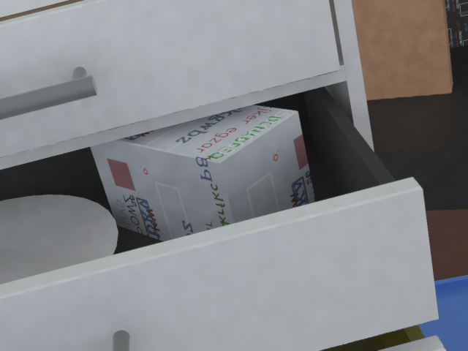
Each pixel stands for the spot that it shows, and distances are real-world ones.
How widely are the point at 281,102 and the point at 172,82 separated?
13.7 centimetres

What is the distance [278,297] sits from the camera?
1.131ft

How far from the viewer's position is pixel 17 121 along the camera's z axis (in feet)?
1.418

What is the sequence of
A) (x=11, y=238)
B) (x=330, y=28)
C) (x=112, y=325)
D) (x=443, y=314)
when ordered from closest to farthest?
(x=112, y=325), (x=330, y=28), (x=11, y=238), (x=443, y=314)

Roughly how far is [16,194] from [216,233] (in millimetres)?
270

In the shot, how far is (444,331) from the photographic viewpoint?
62.7cm

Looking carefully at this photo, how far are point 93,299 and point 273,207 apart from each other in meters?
0.144

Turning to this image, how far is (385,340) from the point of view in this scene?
474mm

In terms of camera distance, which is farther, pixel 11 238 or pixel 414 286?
pixel 11 238

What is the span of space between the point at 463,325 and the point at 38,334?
0.410m

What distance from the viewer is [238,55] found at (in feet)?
1.419

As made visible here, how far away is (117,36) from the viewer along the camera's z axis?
1.374 ft

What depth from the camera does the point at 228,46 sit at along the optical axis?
429mm

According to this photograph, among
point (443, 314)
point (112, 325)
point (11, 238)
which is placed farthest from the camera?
point (443, 314)

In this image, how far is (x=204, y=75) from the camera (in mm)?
435

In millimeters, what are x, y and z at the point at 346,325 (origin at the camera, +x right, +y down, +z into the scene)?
(54, 72, 357)

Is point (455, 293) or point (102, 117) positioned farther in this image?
point (455, 293)

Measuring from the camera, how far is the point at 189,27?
0.422 m

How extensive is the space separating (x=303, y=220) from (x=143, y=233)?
0.193m

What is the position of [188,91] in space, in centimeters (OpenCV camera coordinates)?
(-2.7, -5.0, 43.8)

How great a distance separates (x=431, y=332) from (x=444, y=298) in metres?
0.047

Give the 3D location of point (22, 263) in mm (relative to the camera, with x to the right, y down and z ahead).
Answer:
(-140, 58, 493)

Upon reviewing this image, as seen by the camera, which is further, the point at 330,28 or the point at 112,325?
the point at 330,28
